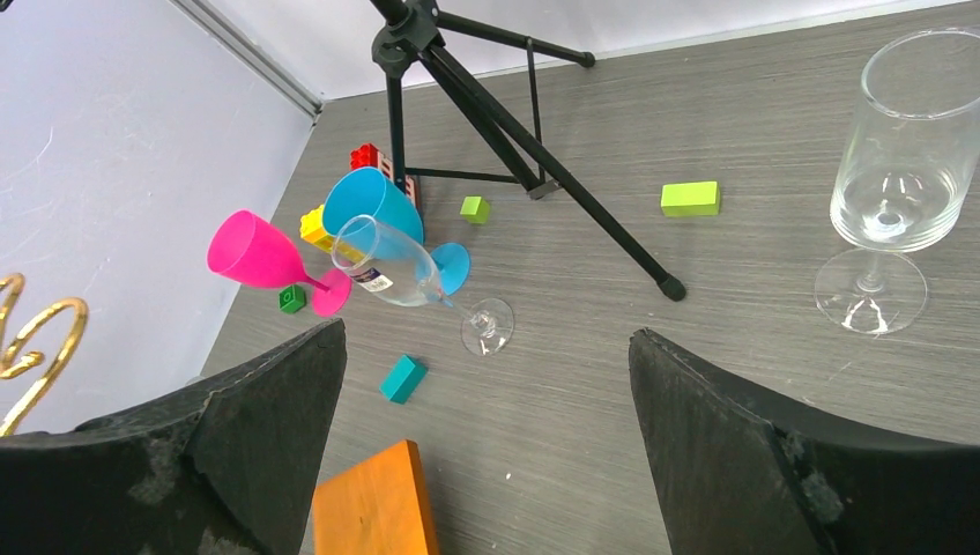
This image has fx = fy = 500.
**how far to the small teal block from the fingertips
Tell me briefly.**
About 0.430 meters from the small teal block.

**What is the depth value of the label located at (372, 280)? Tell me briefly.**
It's about 0.396 meters away.

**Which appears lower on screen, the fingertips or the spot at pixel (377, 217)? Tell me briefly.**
The fingertips are lower in the image.

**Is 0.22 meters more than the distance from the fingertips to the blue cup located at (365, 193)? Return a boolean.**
false

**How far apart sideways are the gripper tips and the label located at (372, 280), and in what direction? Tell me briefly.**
For the label located at (372, 280): 0.092 meters left.

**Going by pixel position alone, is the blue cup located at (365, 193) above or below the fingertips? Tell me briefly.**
In the image, the blue cup located at (365, 193) is above the fingertips.

